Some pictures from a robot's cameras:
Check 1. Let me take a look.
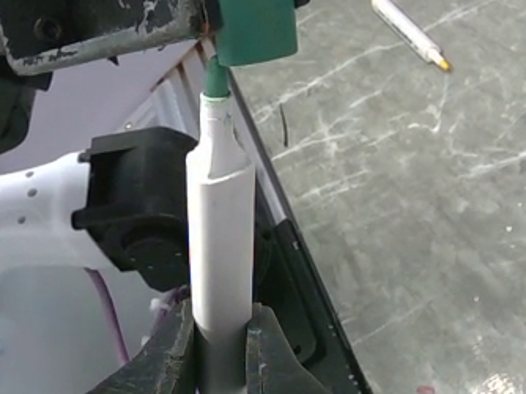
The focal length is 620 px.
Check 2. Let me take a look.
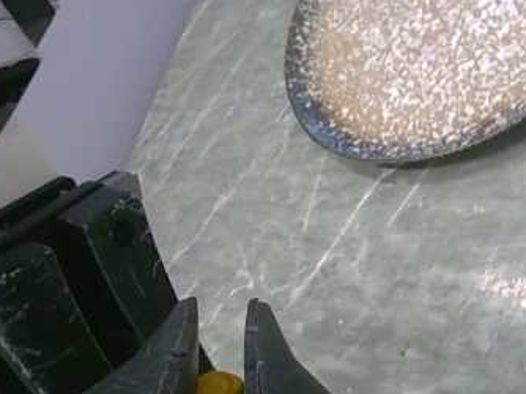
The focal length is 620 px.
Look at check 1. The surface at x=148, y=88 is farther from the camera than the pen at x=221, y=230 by 57.5 centimetres.
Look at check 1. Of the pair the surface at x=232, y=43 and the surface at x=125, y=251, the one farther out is the surface at x=125, y=251.
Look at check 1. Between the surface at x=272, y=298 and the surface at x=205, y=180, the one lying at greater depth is the surface at x=272, y=298.
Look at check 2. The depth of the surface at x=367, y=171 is 43.0 centimetres.
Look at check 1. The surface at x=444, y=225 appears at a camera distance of 38.4 centimetres.
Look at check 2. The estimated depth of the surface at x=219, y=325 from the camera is 47.4 centimetres.
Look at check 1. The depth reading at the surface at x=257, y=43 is 9.6 centimetres.
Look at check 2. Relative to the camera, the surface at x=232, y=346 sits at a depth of 45.5 centimetres.
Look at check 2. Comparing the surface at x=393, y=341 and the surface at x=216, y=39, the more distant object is the surface at x=216, y=39.
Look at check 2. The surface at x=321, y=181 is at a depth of 45.6 centimetres.
